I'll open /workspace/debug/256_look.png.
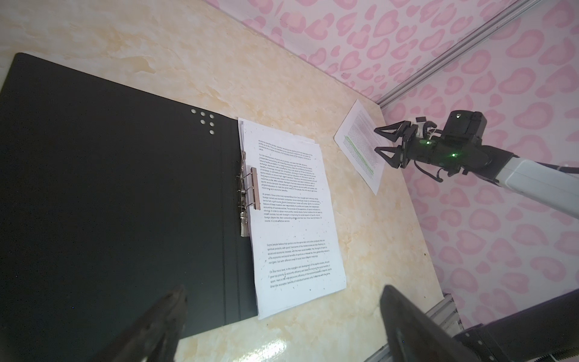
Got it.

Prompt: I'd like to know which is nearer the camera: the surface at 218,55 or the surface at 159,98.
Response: surface at 159,98

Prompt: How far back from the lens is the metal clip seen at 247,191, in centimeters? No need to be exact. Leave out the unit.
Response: 33

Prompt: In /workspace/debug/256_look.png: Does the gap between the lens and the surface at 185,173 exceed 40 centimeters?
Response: No

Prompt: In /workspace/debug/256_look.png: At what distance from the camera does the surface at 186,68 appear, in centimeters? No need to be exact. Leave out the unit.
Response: 36

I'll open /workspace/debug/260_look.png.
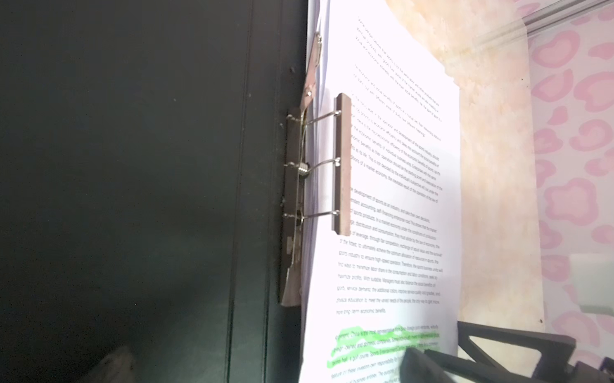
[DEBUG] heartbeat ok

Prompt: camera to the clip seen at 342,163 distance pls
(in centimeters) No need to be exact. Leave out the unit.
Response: 15

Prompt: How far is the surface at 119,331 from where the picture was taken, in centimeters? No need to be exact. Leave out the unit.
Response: 8

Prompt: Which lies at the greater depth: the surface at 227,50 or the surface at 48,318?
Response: surface at 227,50

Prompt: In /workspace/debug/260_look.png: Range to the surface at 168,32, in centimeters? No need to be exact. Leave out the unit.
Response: 11

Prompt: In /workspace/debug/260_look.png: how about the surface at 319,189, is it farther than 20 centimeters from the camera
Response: No

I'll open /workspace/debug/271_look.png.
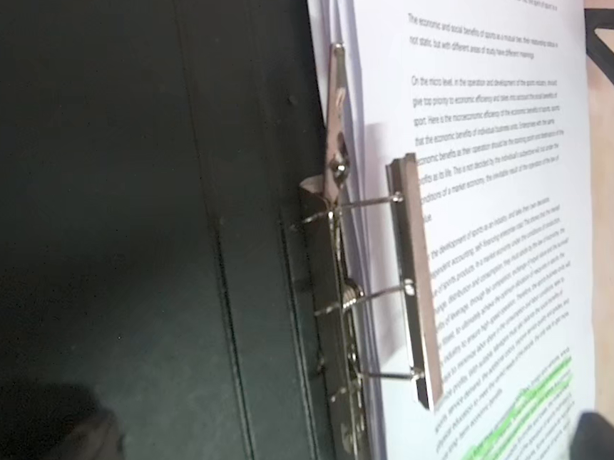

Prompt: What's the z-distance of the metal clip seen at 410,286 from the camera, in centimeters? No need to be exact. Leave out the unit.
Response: 14

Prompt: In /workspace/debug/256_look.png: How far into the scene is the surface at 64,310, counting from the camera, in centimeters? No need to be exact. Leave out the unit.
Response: 19

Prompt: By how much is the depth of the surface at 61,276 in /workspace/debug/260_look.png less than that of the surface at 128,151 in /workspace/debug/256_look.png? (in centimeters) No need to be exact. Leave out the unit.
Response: 19

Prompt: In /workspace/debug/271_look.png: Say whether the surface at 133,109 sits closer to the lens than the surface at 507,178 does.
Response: Yes

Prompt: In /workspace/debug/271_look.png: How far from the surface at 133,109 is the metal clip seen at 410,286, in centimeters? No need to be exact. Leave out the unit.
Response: 8

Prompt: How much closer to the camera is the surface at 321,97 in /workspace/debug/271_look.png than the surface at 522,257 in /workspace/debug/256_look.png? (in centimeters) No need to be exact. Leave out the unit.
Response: 44

